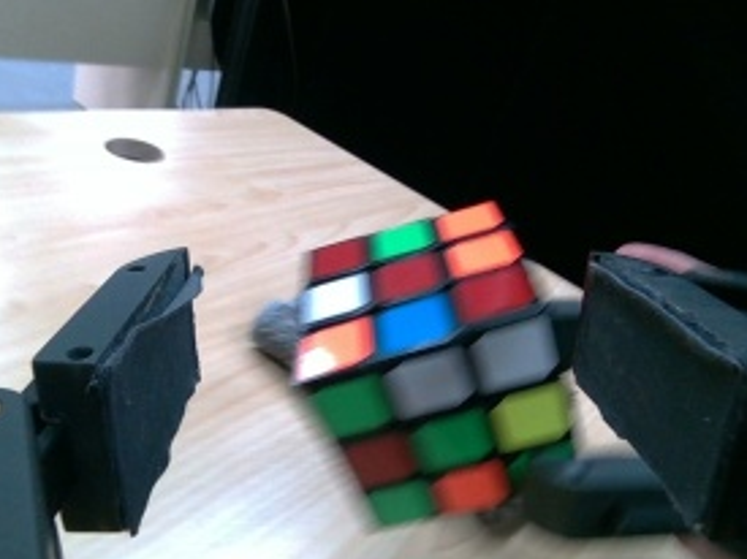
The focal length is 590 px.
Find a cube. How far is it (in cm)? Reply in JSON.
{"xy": [425, 362], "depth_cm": 13.8}
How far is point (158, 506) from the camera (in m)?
0.231
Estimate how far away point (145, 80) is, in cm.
190.1
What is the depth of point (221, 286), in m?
0.370
